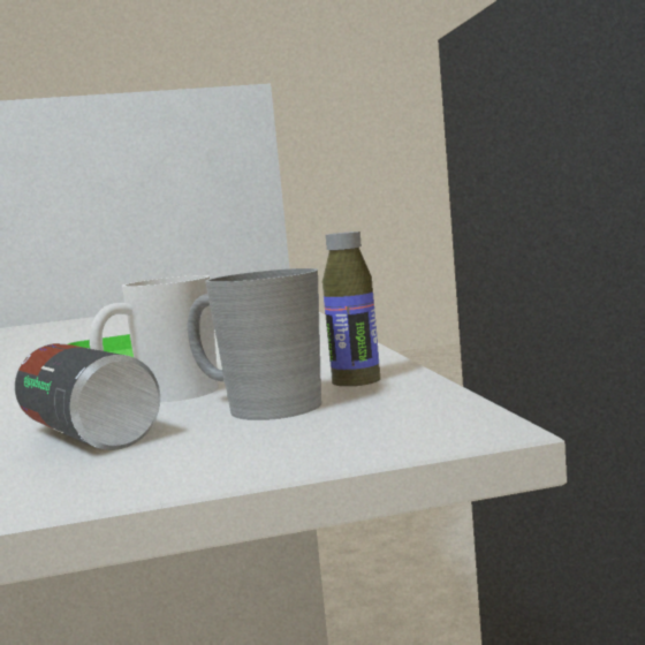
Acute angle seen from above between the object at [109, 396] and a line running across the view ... 50°
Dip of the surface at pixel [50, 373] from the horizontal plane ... 51°
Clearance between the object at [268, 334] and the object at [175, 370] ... 0.018m
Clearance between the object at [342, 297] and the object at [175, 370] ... 0.101m
